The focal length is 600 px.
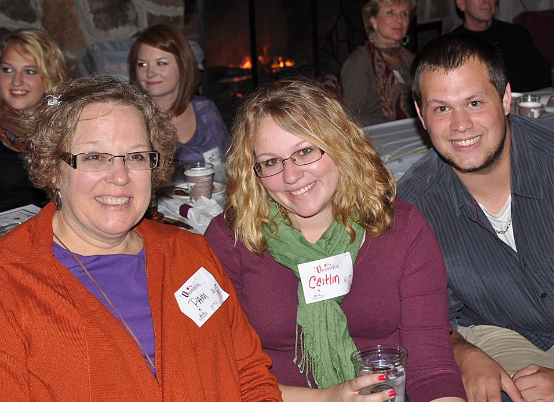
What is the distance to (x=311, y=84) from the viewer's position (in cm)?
164

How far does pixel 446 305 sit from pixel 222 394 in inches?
24.9

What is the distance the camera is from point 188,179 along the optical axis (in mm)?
2391

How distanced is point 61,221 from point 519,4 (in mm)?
6837

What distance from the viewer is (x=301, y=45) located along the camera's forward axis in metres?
5.21

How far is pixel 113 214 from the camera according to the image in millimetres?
1394

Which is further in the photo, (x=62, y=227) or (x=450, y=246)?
(x=450, y=246)

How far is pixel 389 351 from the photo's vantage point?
1387 mm

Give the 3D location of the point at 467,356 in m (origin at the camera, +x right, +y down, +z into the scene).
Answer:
(0.55, 0.45, 1.72)

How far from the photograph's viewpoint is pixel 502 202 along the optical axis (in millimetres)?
1892

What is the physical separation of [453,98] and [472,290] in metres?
0.61

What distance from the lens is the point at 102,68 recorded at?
404cm

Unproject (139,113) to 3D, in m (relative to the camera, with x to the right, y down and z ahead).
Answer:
(-0.34, -0.21, 1.46)

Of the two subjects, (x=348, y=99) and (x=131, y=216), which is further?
(x=348, y=99)

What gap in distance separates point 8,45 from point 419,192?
2203mm

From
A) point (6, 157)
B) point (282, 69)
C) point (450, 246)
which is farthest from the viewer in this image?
point (282, 69)

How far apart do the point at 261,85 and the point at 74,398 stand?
93cm

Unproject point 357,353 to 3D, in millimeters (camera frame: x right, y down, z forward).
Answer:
(188, 355, 1397)

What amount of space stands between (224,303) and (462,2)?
13.4ft

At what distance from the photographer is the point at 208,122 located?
3.47 metres

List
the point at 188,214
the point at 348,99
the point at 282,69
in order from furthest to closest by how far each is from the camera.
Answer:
1. the point at 282,69
2. the point at 348,99
3. the point at 188,214

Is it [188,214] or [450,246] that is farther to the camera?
[188,214]

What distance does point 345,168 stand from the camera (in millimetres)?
1610
